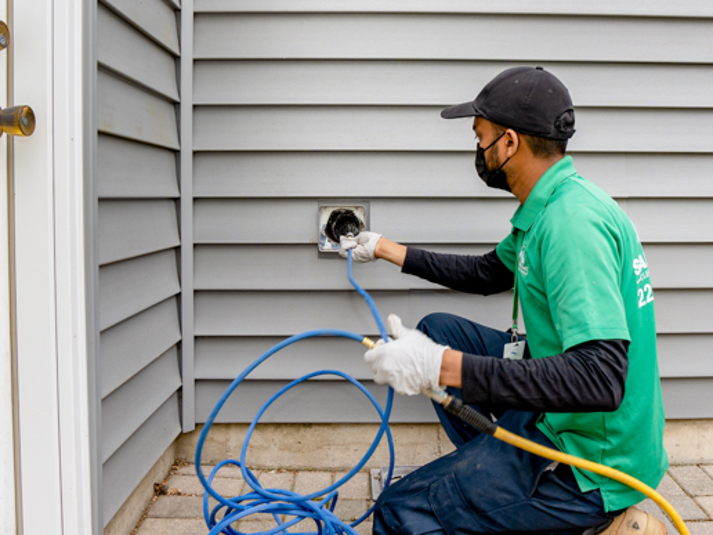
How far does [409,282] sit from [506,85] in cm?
83

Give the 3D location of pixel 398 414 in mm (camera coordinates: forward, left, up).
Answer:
(2452, -148, -487)

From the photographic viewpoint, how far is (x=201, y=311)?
2.43 metres

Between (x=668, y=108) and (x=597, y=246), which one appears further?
(x=668, y=108)

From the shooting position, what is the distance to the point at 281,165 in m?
2.37

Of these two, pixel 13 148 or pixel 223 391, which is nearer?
pixel 13 148

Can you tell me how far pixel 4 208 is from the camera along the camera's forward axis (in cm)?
155

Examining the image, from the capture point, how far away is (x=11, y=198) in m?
1.56

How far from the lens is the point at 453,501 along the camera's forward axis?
1.80 metres

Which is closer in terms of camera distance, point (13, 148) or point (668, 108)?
point (13, 148)

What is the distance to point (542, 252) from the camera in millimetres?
1670

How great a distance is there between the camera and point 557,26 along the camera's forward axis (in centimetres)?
228

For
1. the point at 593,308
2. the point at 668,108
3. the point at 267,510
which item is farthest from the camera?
the point at 668,108

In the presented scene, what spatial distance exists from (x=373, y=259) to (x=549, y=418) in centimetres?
79

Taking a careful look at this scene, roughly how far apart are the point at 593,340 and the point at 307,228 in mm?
1132

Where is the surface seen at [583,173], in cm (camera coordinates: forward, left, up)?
(233, -76, 32)

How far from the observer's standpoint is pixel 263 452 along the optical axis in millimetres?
2502

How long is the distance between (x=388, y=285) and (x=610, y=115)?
0.94 meters

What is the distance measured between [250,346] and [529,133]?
3.96ft

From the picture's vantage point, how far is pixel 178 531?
209cm

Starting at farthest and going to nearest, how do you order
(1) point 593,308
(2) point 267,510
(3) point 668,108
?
(3) point 668,108 > (2) point 267,510 > (1) point 593,308

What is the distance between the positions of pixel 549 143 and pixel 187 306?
4.21ft

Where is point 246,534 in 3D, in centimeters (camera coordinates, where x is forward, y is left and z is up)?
(195, 28, -69)
